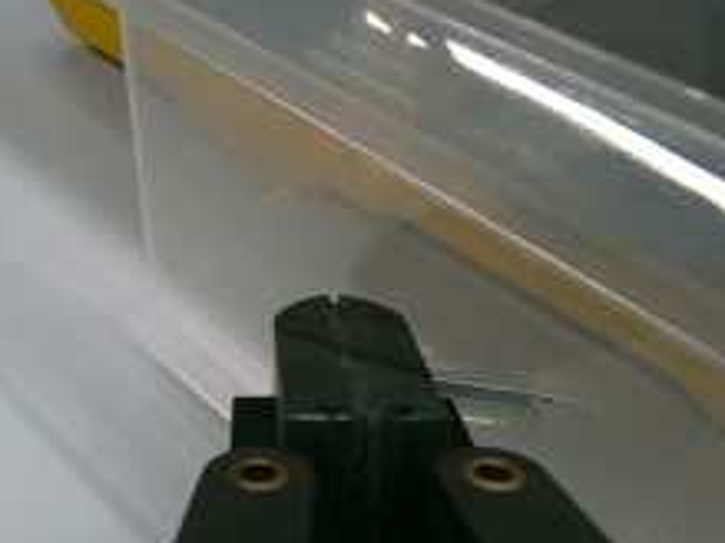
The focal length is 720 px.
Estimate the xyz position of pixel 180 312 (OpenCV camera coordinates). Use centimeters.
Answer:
(-4.6, 1.0, 17.7)

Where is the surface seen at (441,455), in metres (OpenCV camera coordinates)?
(0.008, 0.020, 0.079)

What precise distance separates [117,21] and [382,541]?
207 millimetres

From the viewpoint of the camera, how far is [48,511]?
13.5 cm

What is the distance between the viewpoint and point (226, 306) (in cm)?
17.6

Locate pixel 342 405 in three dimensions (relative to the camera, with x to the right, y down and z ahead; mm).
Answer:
(-2, 15, 81)

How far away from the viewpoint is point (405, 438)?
78mm

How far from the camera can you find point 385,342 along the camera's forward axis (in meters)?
0.097

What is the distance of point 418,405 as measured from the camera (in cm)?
8.1

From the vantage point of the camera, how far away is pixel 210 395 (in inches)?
6.28

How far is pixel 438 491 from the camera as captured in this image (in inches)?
2.74

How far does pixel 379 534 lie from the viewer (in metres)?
0.076

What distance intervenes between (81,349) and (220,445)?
0.043m

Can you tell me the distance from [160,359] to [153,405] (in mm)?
13

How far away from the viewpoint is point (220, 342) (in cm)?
17.1

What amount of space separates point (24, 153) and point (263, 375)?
11.2 cm
